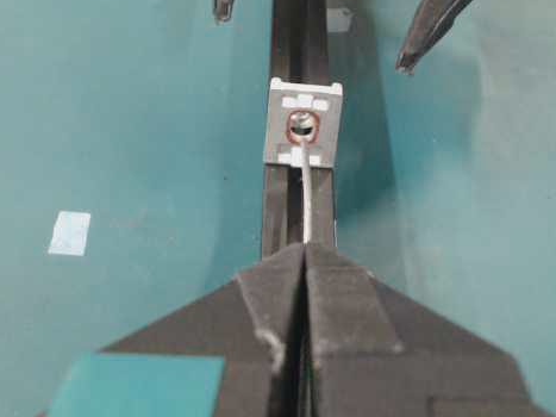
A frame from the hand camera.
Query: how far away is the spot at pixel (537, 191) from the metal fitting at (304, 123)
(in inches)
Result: 4.4 in
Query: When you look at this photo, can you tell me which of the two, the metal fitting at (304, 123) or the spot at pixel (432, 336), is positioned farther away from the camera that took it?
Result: the metal fitting at (304, 123)
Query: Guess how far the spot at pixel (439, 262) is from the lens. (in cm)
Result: 25.0 cm
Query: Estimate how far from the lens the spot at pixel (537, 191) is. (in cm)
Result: 27.7 cm
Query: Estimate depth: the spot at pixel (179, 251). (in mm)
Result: 246 mm
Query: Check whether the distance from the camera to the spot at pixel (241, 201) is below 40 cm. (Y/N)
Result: Y
